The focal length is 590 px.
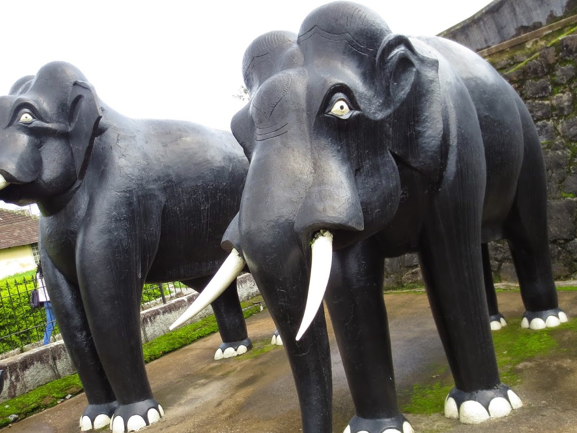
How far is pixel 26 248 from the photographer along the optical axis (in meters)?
28.5

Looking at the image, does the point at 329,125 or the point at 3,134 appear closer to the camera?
the point at 329,125

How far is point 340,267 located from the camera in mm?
2603

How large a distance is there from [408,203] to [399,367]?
171cm

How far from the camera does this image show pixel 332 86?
2.13 metres

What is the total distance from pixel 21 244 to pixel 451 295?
28611 mm

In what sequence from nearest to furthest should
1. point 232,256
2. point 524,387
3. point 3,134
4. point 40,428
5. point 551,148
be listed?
point 232,256, point 524,387, point 3,134, point 40,428, point 551,148

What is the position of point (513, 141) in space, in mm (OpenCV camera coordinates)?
(1240, -413, 3282)

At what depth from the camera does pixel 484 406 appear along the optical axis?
2606mm

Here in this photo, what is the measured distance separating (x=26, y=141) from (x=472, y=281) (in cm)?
271

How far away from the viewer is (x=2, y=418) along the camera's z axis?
15.0 feet

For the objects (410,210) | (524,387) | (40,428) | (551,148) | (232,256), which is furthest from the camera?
(551,148)

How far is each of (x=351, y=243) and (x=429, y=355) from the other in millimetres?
2179

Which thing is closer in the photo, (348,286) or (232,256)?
(232,256)

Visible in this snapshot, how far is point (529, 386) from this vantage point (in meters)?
2.98

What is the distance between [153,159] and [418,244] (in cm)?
214

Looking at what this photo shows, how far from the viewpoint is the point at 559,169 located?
537 centimetres

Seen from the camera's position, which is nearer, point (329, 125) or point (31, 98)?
point (329, 125)

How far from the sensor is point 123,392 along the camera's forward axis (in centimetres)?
373

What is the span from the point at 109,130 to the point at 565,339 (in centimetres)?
321

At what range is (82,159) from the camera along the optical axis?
3.72 metres

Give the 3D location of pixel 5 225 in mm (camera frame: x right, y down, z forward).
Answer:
(-14052, 440, 28879)

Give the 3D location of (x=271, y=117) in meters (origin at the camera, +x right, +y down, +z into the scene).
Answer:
(-0.06, -0.36, 2.11)
